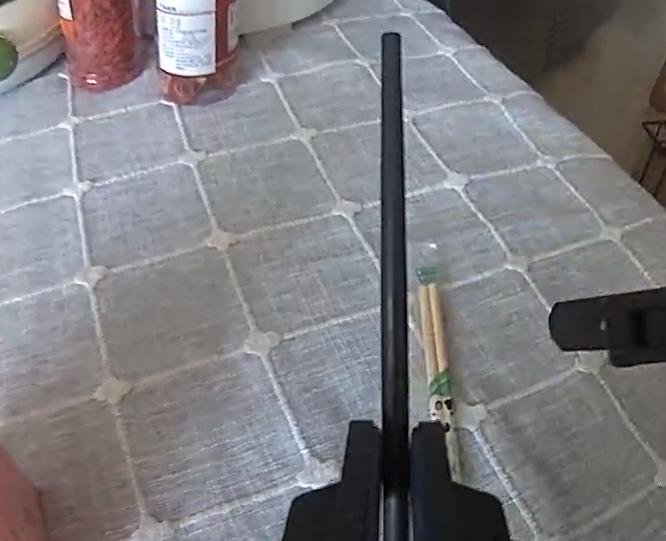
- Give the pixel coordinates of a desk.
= <181, 258>
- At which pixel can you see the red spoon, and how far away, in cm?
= not visible
